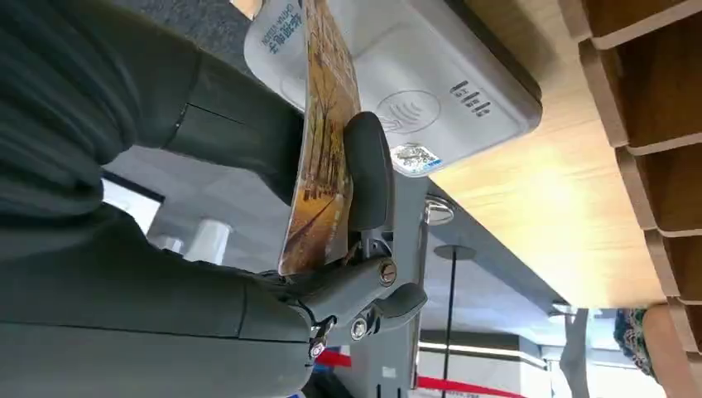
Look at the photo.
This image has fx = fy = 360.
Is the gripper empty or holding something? The gripper is holding a thin card with a picture of trees on it.
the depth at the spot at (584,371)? 112.5 inches
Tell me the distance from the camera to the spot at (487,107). 6.0 inches
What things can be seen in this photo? There is a dark robot gripper, a card with an autumn tree picture, a pale grey device, a wooden surface, wooden compartments and a red strip in the background.
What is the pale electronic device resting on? The pale electronic device is resting on a light wooden surface.
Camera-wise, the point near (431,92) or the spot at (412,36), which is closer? the spot at (412,36)
